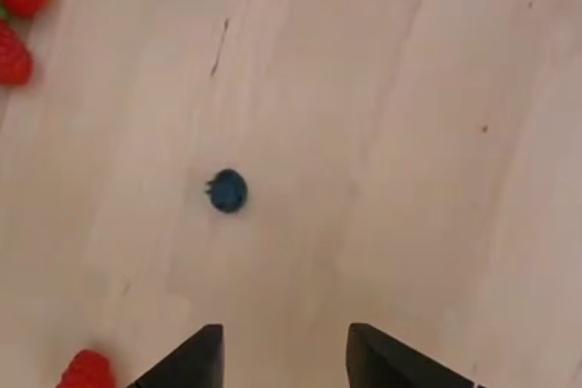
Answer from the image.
1. Width of the blue-dark berry greater than 0.03m? Return a boolean.
False
2. depth from camera for the blue-dark berry
I need it in m. Just the number.
0.174
